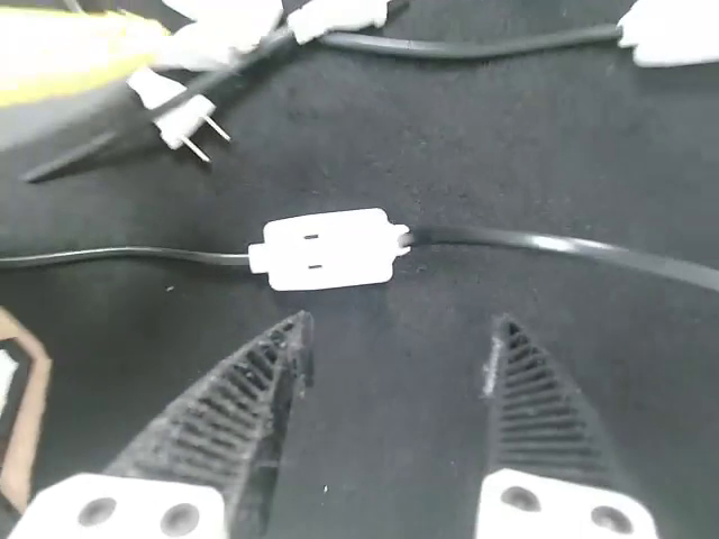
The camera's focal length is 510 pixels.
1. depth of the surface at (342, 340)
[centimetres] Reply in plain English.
The surface at (342, 340) is at a depth of 21.7 centimetres.
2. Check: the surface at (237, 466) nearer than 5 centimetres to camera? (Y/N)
N
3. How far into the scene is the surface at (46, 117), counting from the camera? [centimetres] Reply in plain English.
The estimated depth of the surface at (46, 117) from the camera is 21.2 centimetres.
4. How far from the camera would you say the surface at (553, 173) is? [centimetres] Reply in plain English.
The range from the camera to the surface at (553, 173) is 21.8 centimetres.
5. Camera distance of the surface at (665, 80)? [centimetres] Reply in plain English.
The range from the camera to the surface at (665, 80) is 21.9 centimetres.
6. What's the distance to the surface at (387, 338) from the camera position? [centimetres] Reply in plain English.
From the viewpoint of this photo, the surface at (387, 338) is 21.7 centimetres away.
